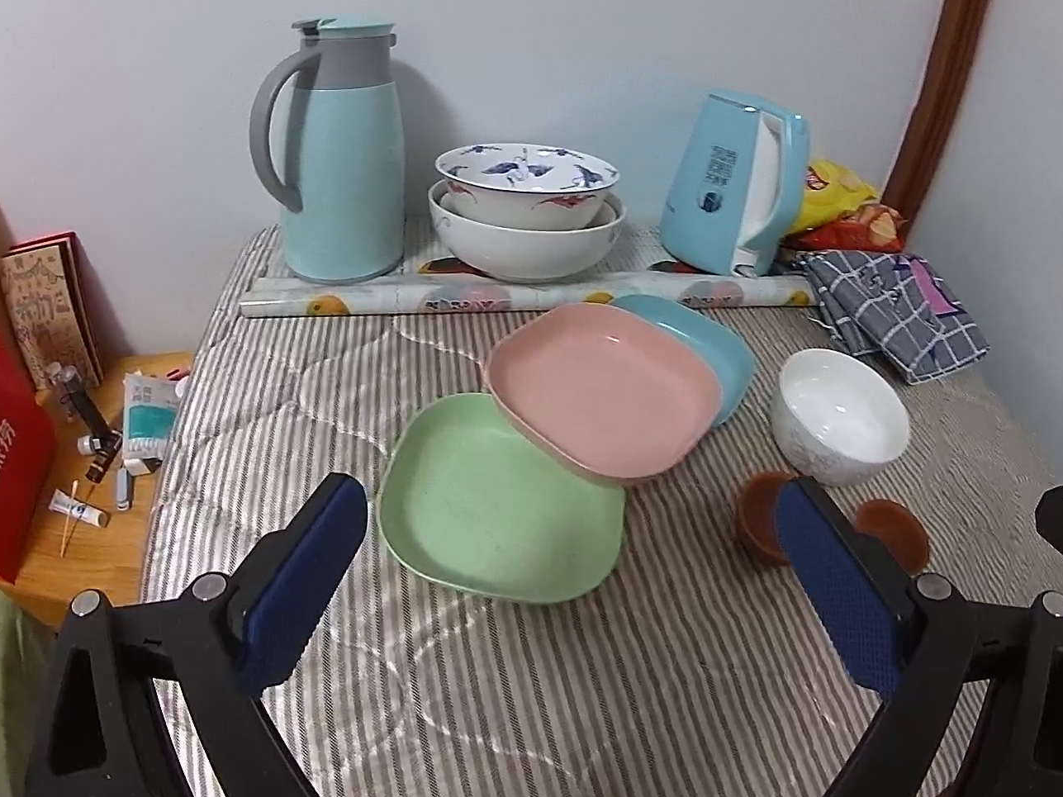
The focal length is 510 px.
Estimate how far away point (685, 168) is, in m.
0.543
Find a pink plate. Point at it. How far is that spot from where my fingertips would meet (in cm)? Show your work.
Where the fingertips would meet: pixel (569, 468), depth ≈ 13.1 cm
Pink plate: pixel (605, 397), depth ≈ 35.0 cm
Ahead = object depth - fingertip depth = 35.0 - 13.1 = 21.9 cm
Right of the fingertips ≈ 2.4 cm
Down from the fingertips ≈ 0.8 cm
Straight-line distance = sqrt(ahead^2 + right^2 + down^2) = sqrt(21.9^2 + 2.4^2 + 0.8^2) = 22.0 cm
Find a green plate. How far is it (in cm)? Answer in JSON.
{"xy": [496, 500], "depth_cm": 30.5}
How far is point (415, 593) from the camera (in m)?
0.251
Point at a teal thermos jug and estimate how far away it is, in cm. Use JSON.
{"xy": [334, 158], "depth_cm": 37.8}
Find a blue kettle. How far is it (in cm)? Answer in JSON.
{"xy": [733, 184], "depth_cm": 50.4}
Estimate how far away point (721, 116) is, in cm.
49.4
